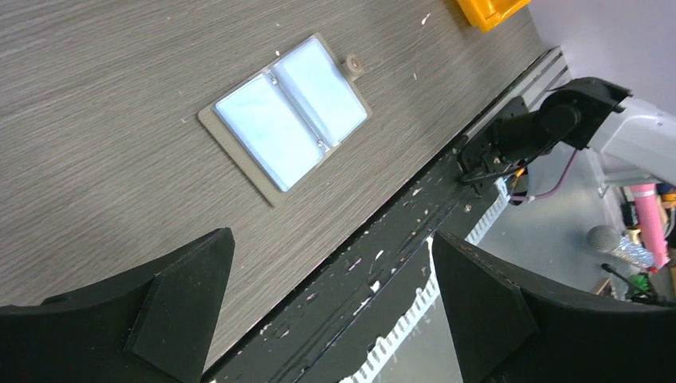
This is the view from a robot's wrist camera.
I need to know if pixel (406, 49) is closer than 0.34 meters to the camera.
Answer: No.
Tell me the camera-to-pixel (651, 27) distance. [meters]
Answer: 0.552
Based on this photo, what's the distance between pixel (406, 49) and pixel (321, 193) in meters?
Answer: 0.224
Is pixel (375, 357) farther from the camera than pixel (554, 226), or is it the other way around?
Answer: pixel (554, 226)
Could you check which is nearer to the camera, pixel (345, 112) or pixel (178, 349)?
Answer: pixel (178, 349)
